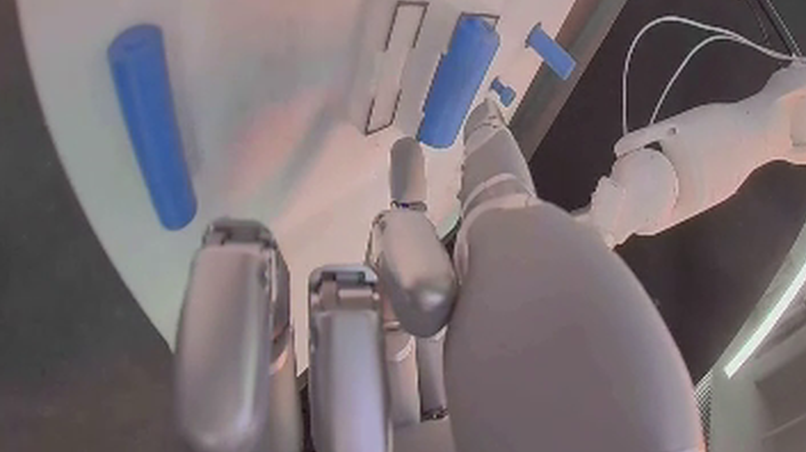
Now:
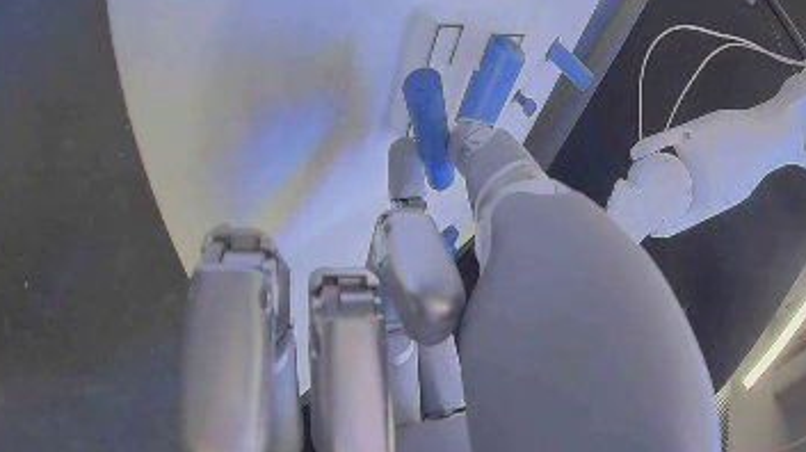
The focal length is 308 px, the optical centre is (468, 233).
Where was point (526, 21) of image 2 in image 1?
[501, 2]
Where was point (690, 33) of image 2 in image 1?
[677, 24]
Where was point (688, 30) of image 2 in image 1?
[675, 22]
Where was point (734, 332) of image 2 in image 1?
[716, 322]
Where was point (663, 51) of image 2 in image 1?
[648, 43]
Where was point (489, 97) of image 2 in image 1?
[461, 84]
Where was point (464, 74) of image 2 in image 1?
[431, 57]
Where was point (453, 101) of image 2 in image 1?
[419, 87]
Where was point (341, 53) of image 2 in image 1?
[283, 35]
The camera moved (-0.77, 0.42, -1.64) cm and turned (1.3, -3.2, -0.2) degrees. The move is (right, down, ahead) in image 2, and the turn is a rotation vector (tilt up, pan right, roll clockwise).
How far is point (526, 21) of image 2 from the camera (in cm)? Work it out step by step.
In image 1: (501, 2)
Lens distortion: too large to triangulate
Depth by eye ≈ 19.8 cm
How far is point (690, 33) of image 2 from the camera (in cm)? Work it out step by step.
In image 1: (677, 24)
Lens distortion: too large to triangulate
Depth by eye ≈ 52.4 cm
